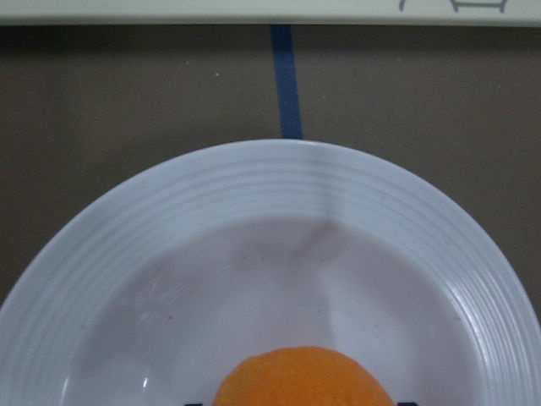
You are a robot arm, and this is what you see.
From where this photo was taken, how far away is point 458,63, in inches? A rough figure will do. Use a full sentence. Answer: In camera coordinates, point 458,63 has a depth of 8 in.
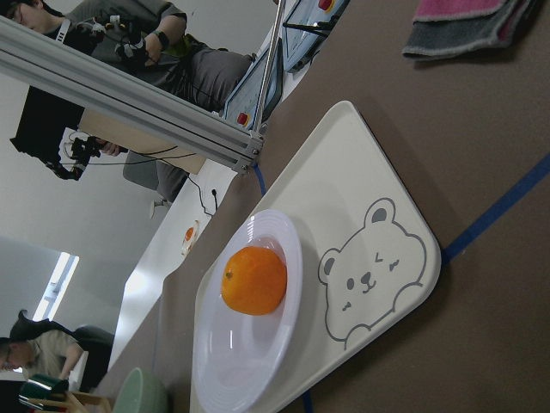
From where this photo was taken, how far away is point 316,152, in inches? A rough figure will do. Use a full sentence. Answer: In camera coordinates, point 316,152 has a depth of 19 in.
